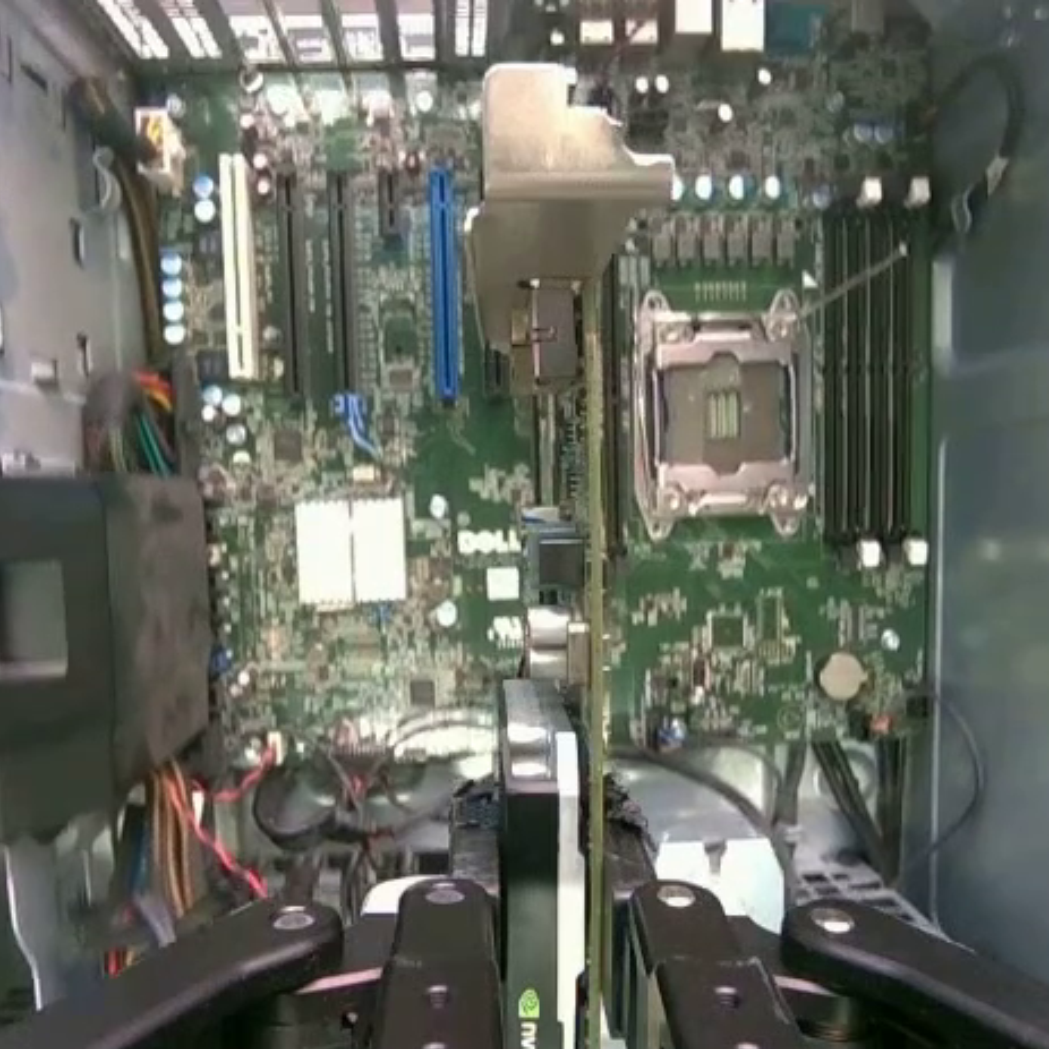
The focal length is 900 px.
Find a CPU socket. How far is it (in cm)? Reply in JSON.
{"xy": [721, 390], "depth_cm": 37.4}
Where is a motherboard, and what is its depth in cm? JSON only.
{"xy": [395, 497], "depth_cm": 37.1}
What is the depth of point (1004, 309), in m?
0.333
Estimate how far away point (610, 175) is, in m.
0.119
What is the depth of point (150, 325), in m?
0.357
